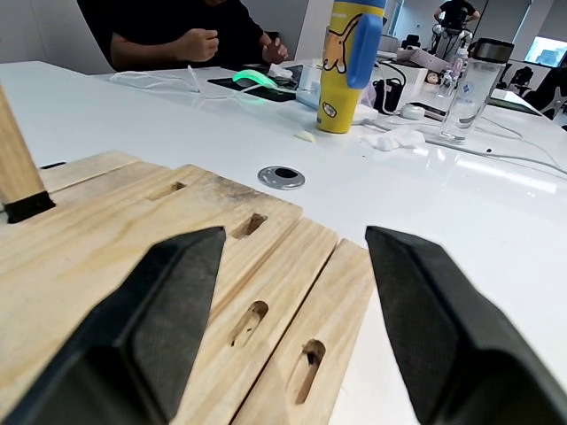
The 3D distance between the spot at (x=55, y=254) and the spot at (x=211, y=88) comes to 0.639 m.
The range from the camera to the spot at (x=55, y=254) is 0.158 m.
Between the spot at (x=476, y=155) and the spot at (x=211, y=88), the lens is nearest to the spot at (x=476, y=155).
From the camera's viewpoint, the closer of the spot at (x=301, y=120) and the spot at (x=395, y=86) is the spot at (x=301, y=120).
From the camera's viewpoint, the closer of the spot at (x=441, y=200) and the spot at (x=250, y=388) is the spot at (x=250, y=388).
